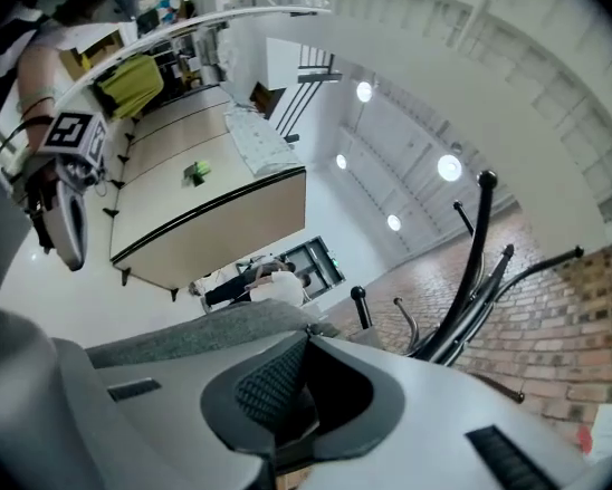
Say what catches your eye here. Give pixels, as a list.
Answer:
- grey fabric (180, 342)

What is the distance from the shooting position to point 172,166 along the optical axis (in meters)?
1.212

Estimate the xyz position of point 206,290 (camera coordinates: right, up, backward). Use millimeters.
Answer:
(-1537, -692, -2329)

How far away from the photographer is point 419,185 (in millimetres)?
3677

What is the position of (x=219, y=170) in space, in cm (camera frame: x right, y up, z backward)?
(-68.1, 58.9, -119.0)

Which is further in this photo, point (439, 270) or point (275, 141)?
point (439, 270)

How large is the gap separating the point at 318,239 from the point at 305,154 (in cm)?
274.7

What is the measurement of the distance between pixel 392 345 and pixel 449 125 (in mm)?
4247

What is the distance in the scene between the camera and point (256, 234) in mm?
1612

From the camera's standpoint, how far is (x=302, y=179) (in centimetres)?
129.5

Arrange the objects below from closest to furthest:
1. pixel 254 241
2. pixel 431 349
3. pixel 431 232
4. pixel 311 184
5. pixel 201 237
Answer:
1. pixel 431 349
2. pixel 201 237
3. pixel 254 241
4. pixel 431 232
5. pixel 311 184

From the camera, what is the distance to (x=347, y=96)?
3.719m

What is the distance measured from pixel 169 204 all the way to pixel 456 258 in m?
3.096

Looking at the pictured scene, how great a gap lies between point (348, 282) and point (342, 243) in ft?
3.770

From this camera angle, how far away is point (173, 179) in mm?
1154

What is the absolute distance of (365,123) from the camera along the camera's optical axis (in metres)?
4.150

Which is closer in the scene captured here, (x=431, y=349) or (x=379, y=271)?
(x=431, y=349)

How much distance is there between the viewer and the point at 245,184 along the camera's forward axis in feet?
3.711
